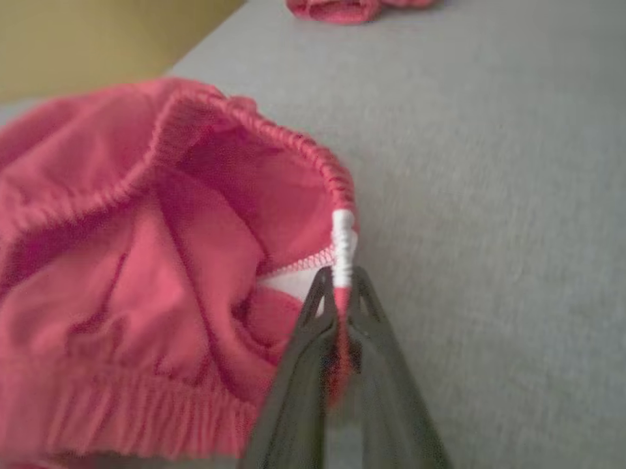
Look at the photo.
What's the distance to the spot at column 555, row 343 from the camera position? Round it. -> 11 cm
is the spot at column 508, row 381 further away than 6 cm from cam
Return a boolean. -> True
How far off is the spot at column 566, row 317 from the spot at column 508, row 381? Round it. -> 4 cm
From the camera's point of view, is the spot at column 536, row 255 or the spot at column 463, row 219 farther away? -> The spot at column 463, row 219
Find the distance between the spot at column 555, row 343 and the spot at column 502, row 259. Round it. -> 4 cm
